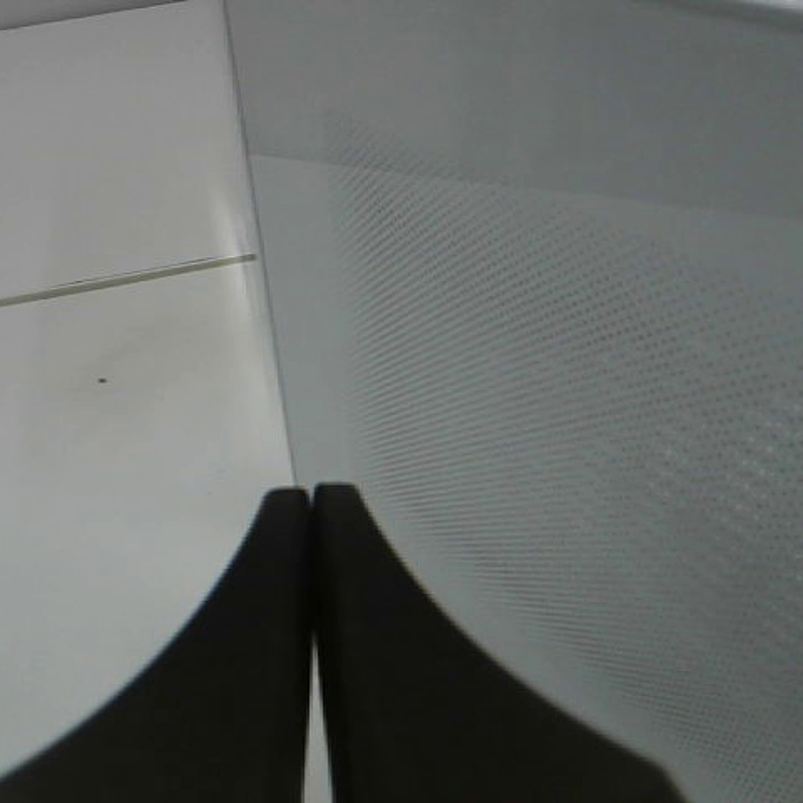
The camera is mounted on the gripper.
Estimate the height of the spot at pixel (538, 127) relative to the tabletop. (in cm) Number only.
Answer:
22.0
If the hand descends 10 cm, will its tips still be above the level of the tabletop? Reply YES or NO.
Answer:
YES
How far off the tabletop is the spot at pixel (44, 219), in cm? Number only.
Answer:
0.0
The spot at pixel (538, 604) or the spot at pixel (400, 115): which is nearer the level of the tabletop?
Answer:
spot at pixel (538, 604)
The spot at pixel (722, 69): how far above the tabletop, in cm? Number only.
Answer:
24.0
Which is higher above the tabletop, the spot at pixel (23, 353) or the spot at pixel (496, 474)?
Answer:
spot at pixel (496, 474)
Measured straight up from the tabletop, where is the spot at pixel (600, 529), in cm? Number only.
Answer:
12.3
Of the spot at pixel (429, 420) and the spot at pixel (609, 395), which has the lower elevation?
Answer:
spot at pixel (429, 420)
